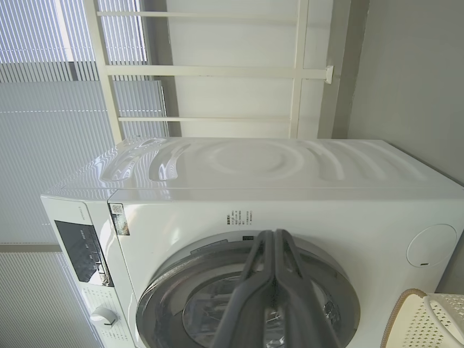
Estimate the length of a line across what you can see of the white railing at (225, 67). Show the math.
Actual size ~ 74.0 cm
Edges: (98, 71), (303, 65)
Apparent size = sqrt((303 - 98)**2 + (71 - 65)**2) = 205 px
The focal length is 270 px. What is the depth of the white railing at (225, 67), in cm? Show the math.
Depth = focal length * actual size / apparent size = 270 * 74.0 / 205 = 97.5 cm
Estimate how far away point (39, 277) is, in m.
1.47
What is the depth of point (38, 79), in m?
1.06
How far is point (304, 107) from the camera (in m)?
1.17
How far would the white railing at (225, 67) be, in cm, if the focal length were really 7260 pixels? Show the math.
Depth = focal length * actual size / apparent size = 7260 * 74.0 / 205 = 2620.7 cm
